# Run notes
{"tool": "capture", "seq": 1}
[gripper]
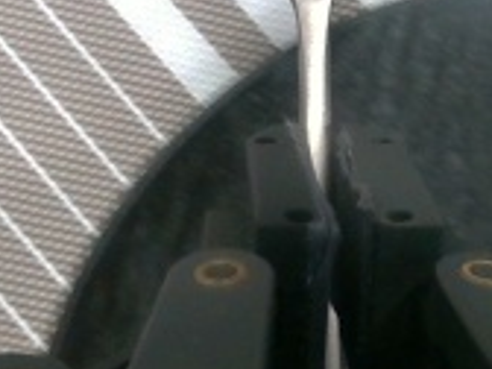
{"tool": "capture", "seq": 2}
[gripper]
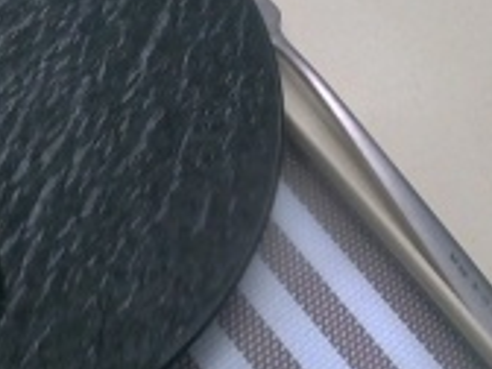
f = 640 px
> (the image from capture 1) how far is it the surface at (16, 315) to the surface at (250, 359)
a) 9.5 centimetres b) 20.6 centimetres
a)
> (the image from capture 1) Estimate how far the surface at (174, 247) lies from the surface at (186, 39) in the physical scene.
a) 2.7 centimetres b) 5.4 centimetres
b)
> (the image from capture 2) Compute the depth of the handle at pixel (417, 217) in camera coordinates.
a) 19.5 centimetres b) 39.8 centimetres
a)
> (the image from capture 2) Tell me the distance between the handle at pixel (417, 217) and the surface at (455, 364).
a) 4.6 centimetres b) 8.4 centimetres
a)
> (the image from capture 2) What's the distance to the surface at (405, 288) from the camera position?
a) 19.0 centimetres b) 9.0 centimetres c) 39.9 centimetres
a)
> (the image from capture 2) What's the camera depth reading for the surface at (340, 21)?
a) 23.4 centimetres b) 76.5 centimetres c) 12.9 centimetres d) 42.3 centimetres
a)
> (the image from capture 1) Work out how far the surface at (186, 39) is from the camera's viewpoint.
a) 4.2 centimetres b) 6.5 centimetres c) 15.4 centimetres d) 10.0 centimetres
c)
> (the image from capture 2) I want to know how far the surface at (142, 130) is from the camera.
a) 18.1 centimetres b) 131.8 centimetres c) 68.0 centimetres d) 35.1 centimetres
a)
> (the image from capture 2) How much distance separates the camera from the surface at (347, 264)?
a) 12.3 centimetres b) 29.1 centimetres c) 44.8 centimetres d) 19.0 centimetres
d)
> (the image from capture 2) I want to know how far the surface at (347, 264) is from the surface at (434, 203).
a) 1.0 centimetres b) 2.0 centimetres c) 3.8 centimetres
c)
